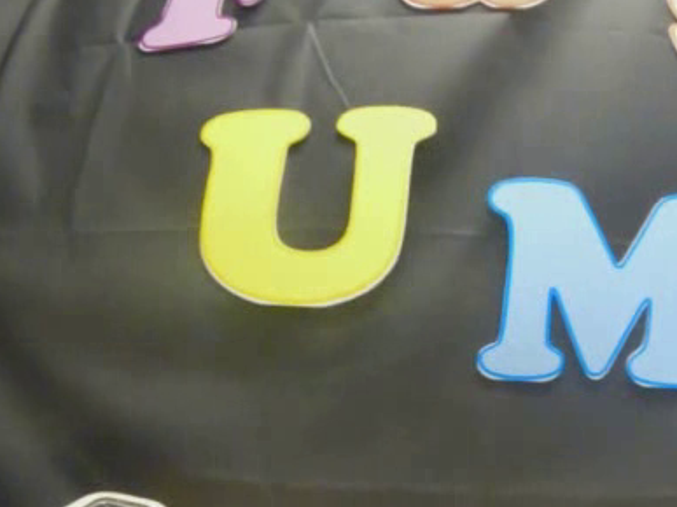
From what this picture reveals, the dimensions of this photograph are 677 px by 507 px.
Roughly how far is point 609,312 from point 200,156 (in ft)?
2.138

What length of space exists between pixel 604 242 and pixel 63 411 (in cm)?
91.9

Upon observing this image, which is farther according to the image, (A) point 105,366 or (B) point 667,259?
(A) point 105,366

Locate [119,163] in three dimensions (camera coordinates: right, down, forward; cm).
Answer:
(-36.2, -18.2, 86.8)

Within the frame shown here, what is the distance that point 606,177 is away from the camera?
73.1cm

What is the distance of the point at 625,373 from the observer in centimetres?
67.1

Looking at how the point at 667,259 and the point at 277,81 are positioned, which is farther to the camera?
the point at 277,81

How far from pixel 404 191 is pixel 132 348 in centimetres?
49.4

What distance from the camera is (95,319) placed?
2.780ft

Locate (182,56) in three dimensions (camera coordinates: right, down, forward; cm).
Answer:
(-27.7, -39.4, 89.0)

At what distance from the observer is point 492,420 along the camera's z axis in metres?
0.709

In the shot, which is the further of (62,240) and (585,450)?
(62,240)

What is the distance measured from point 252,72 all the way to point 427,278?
18.68 inches

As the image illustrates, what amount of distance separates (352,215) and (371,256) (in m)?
0.070

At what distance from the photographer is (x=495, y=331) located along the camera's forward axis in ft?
2.364

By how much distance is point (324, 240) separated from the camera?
2.628ft

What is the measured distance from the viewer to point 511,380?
2.327 feet

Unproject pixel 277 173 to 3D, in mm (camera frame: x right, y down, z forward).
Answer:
(-91, -134, 810)

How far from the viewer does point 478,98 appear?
2.585ft

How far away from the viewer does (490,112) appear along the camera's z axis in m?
0.780

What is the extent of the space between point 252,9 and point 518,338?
0.763 m
